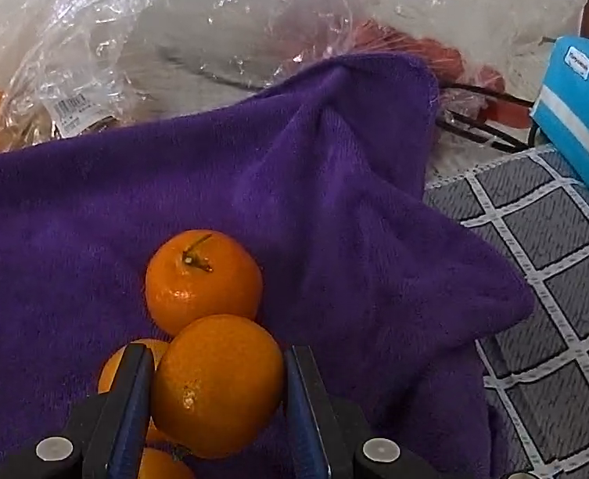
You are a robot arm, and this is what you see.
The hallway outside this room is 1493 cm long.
Please report the distance between the lens and the stem at (192, 261). In inches, please. Round it.
=> As far as I can tell, the stem at (192, 261) is 6 inches from the camera.
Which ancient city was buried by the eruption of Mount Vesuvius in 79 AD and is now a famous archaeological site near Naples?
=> Pompeii was buried by that eruption.
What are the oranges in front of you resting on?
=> A purple cloth
What's the z-distance of the large orange at (217, 384) from the camera (inches)? Round it.
=> Seen from the camera, the large orange at (217, 384) lies at a depth of 4 inches.
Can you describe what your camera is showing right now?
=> My gripper is around an orange, with more oranges on a purple cloth, and there is clear plastic wrapping behind it and a grey checked fabric to the right.
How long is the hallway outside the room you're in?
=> The hallway is 1493 cm long.
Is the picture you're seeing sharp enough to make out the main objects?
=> Yes, the main objects are clear enough to make out, though the image looks a little soft.
Check whether the distance from the camera to the spot at pixel (69, 279) is below 3 inches. Write 1 for yes and 0 for no.
=> 0
